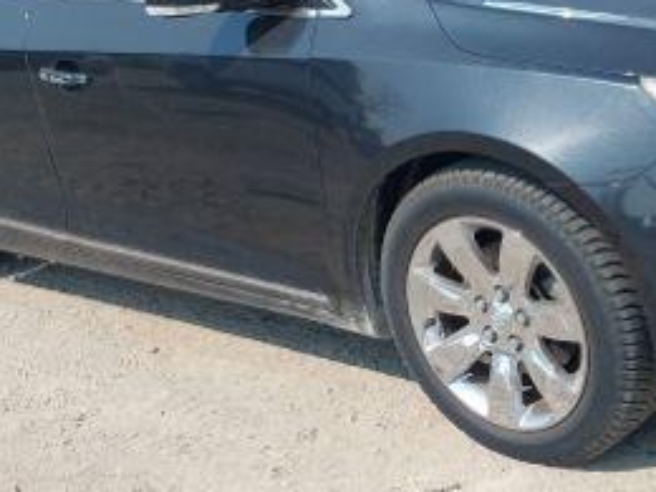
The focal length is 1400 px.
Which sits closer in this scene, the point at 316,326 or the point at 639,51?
the point at 639,51

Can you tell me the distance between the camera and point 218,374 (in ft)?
14.6

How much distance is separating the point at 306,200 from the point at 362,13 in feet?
1.74

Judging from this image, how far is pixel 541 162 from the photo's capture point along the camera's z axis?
3.17m

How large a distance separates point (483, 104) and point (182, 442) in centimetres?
141

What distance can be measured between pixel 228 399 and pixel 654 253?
1.62 m

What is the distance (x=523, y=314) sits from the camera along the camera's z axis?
339 centimetres

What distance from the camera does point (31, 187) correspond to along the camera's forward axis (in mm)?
4735

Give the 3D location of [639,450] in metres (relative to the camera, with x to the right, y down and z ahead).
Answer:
(0.80, 0.52, 3.56)

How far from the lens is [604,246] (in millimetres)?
3159

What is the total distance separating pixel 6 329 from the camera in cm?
515

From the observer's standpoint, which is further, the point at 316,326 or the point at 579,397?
the point at 316,326

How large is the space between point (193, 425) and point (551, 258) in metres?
1.36

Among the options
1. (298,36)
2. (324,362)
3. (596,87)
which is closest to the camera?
(596,87)

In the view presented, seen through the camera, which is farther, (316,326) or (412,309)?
(316,326)

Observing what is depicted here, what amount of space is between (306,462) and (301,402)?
1.19 ft

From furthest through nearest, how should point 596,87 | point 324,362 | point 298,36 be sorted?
point 324,362 > point 298,36 > point 596,87

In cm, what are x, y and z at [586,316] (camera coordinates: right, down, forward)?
(60, 16, 323)

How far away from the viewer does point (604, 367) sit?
324cm

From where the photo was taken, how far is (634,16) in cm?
327

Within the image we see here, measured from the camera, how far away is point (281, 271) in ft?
13.0

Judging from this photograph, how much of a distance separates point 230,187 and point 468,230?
2.78ft

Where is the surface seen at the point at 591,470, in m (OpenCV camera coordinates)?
(0.66, 0.56, 3.50)
